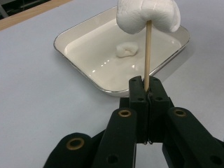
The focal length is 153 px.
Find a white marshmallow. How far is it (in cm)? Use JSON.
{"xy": [148, 14], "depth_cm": 9.1}
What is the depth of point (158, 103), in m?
0.075
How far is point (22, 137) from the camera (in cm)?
15.0
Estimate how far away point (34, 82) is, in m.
0.195
